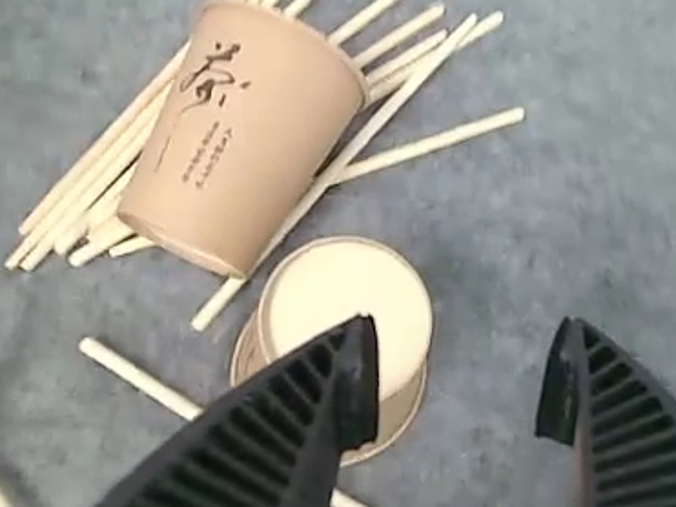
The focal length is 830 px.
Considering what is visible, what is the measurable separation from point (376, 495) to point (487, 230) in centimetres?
11.9

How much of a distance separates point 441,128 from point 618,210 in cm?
8.8

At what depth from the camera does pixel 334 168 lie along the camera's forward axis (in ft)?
1.163

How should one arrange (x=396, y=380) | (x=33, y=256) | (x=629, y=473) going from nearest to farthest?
1. (x=629, y=473)
2. (x=396, y=380)
3. (x=33, y=256)

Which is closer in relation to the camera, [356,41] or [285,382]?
[285,382]

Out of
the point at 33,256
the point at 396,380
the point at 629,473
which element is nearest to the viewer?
the point at 629,473

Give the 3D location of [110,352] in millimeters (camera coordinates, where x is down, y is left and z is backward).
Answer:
(37, 85, -325)

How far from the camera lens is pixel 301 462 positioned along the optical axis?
0.344 feet

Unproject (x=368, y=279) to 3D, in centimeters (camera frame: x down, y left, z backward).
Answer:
(0.8, -0.9, -25.4)

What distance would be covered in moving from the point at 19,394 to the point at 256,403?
0.235 m

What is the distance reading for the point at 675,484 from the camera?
0.308 ft

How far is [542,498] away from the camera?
0.321 metres

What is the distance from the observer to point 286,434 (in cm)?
11.1

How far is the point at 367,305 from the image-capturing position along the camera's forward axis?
25.2cm

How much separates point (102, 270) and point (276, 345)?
0.119 meters

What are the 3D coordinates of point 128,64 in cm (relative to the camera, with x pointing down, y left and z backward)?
(-8.3, 9.2, -37.1)

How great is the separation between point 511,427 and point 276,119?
0.499 feet

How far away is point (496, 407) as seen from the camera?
332mm

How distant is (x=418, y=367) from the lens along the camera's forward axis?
24.7 centimetres

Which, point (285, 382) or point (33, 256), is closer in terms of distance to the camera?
point (285, 382)

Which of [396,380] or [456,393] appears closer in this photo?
[396,380]

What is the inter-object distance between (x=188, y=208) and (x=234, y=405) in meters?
0.190

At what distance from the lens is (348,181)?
1.177 ft
